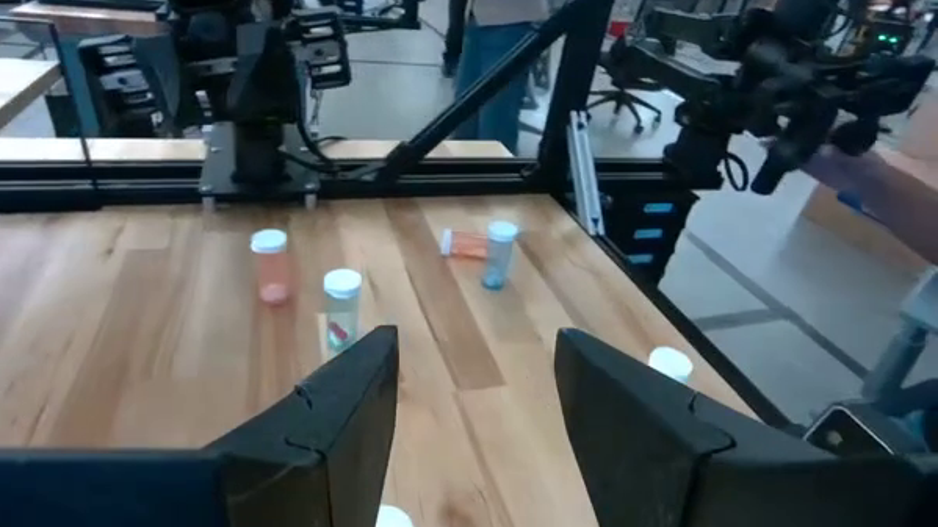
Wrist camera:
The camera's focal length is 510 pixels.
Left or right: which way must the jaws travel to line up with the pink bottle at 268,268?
Left
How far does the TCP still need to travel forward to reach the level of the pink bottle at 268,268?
About 28.3 centimetres
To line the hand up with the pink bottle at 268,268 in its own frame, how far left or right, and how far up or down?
Left 14.8 centimetres, down 8.6 centimetres
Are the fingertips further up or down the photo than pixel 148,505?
Up
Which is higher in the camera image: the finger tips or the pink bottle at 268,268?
The pink bottle at 268,268
